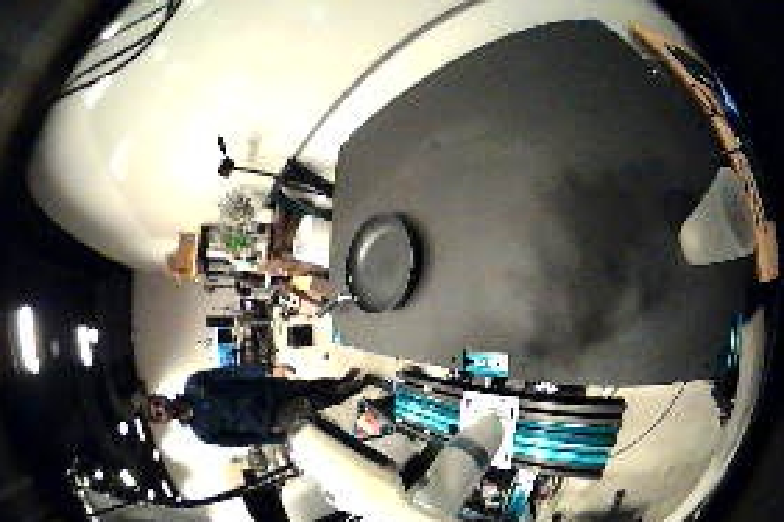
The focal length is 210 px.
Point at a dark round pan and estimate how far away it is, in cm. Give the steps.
Location: (386, 249)
Edge pixels: (383, 216), (383, 308)
Size in pixels = 308 - 216 = 92 px
Real size ~ 25.5 cm
Depth = focal length * real size / size in pixels = 210 * 25.5 / 92 = 58.2 cm
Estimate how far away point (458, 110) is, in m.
0.446
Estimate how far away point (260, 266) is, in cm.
159.6
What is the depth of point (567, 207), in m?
0.281
